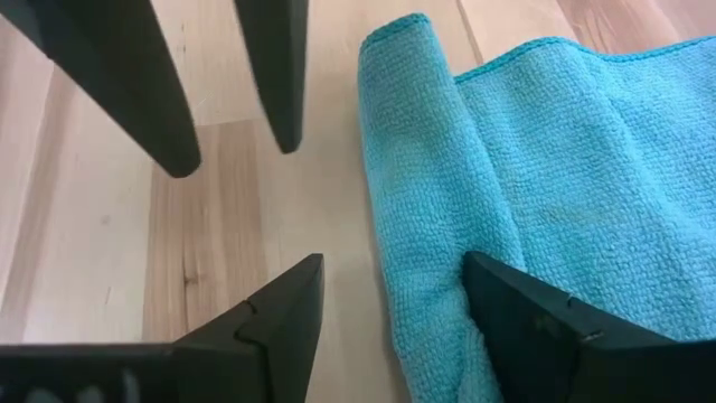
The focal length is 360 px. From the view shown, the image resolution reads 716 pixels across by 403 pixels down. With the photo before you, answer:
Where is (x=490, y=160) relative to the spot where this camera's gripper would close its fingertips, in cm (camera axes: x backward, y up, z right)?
(-0.7, 3.2, 3.2)

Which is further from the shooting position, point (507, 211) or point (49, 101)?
point (49, 101)

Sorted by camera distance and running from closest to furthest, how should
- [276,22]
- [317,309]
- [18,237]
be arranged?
[276,22] → [317,309] → [18,237]

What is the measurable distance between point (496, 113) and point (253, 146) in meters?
0.09

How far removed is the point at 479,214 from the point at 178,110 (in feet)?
0.26

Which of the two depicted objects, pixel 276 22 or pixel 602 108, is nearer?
pixel 276 22

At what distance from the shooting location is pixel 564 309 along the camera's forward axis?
0.07 meters

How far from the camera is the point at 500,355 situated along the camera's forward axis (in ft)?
0.28

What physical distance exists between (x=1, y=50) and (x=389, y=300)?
18.2 centimetres

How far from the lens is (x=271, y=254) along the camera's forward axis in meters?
0.11

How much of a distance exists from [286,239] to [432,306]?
0.162 ft

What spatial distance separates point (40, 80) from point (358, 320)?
0.15 meters

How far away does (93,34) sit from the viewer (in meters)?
0.06

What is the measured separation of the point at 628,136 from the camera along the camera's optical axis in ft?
0.38

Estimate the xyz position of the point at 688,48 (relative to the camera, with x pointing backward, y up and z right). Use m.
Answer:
(-0.137, 0.059, 0.125)

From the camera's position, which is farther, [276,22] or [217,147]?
[217,147]

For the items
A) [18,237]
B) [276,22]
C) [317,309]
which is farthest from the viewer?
[18,237]

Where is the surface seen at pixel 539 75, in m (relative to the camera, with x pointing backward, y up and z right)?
(-0.126, 0.045, 0.063)

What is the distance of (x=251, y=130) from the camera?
0.429 ft

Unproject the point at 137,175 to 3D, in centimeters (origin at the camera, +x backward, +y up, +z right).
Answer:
(-12.4, 1.0, -7.7)

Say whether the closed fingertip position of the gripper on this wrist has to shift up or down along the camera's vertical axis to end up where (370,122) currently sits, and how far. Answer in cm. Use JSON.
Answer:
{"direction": "up", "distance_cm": 4.4}

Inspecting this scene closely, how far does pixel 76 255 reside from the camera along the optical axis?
0.11m

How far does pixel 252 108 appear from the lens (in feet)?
0.44

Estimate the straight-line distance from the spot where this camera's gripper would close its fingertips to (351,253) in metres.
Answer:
0.01

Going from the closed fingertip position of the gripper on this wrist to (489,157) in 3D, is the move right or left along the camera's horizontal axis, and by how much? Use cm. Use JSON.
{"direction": "right", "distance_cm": 3.1}

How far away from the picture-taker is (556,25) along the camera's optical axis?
0.15m
